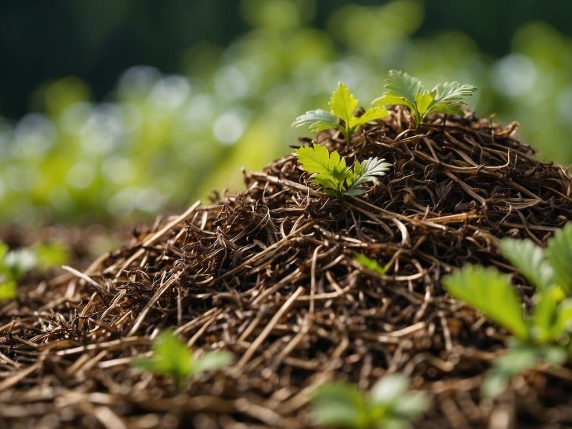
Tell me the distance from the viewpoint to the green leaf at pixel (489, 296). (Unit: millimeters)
410 millimeters.
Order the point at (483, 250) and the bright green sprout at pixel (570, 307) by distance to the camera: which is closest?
The bright green sprout at pixel (570, 307).
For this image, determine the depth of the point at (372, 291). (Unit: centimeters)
47.9 centimeters.
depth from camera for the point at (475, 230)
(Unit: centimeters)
50.1 centimeters.
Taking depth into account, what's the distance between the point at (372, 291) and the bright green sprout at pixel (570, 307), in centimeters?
10.3 centimeters.
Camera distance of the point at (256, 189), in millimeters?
568 millimeters.
